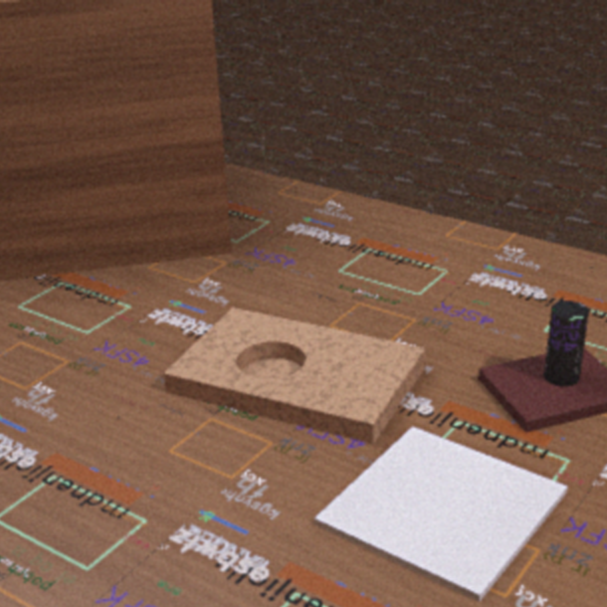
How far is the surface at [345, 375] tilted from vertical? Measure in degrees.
Approx. 90°.
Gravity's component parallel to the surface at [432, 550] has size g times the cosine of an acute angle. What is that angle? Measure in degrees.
Approx. 90°.
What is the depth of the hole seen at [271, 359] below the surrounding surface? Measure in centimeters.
Approx. 1.2 centimetres.
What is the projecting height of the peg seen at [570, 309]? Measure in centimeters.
Approx. 4.4 centimetres.
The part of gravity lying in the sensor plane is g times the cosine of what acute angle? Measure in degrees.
Approx. 29°.
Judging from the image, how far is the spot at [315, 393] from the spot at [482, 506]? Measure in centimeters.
Approx. 12.0 centimetres.
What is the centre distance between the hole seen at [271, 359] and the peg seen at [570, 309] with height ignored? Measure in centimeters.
Approx. 16.8 centimetres.
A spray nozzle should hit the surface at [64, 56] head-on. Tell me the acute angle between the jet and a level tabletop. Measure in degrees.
Approx. 0°.
